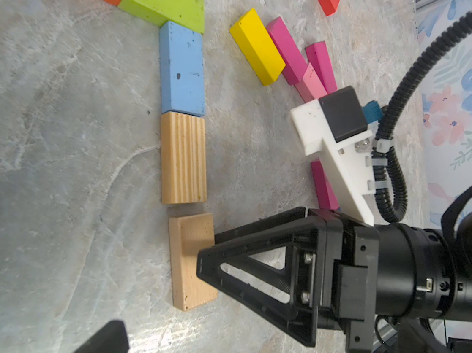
1. I'm curious how wide the light blue block at (180, 41) is.
A) 0.8 cm
B) 0.4 cm
C) 1.5 cm
D) 3.0 cm
D) 3.0 cm
2. What's the depth of the magenta block at (279, 33) in this frame?
A) 28.1 cm
B) 12.8 cm
C) 61.6 cm
A) 28.1 cm
